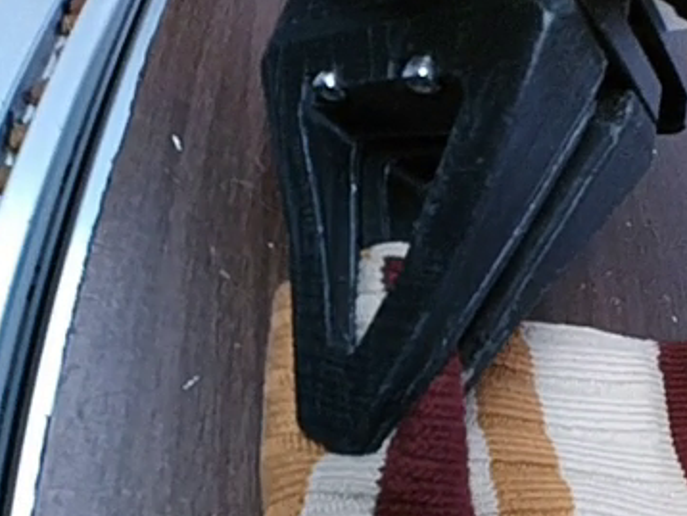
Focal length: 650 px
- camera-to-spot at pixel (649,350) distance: 15.2 centimeters
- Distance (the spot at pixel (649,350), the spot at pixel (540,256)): 6.7 centimeters
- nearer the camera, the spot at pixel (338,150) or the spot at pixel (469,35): The spot at pixel (469,35)
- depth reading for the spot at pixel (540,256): 10.7 centimeters
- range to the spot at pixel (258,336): 14.0 centimeters
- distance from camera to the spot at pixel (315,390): 10.6 centimeters
